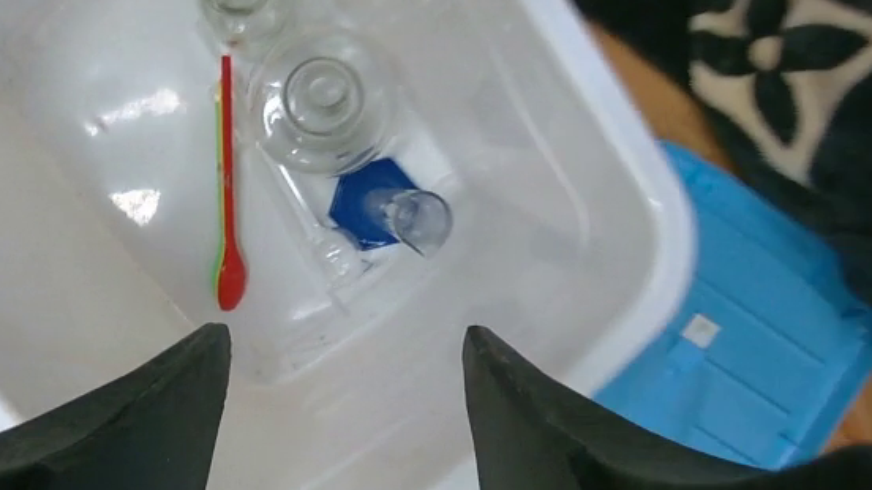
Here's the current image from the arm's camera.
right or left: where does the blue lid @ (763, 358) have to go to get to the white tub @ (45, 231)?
left
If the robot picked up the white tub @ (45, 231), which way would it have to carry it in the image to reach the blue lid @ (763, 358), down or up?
down
